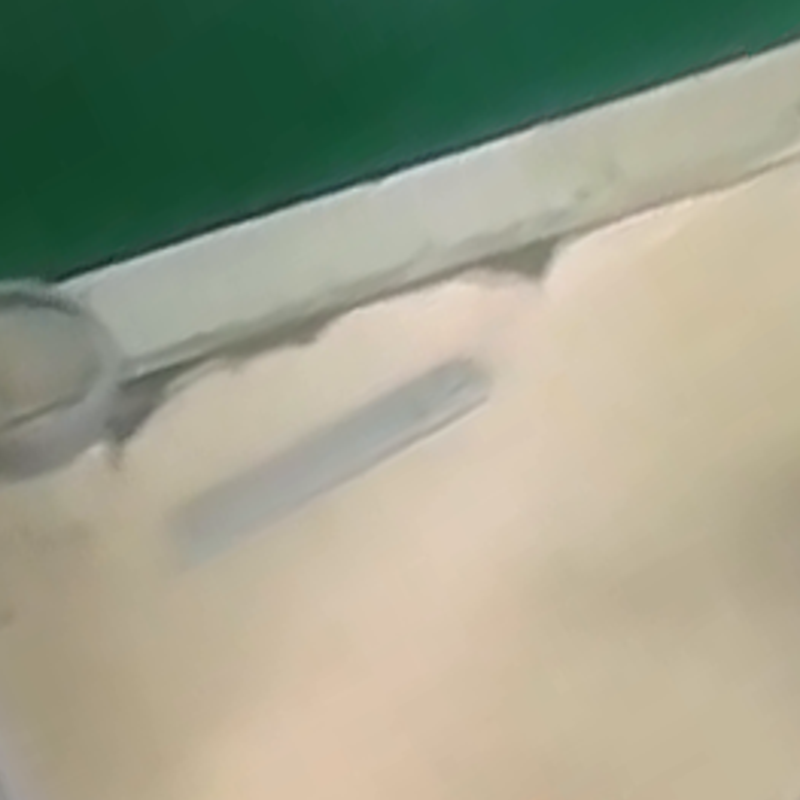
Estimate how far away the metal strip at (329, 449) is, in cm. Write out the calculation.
Opposite edges: (173, 544), (487, 370)
Real span ≈ 9.6 cm
Apparent span = √((487 − 173)² + (544 − 370)²) = 359 px
Focal length ≈ 1940 px
Distance = focal length × real span ÷ apparent span = 1940 × 9.6 ÷ 359 = 51.9 cm
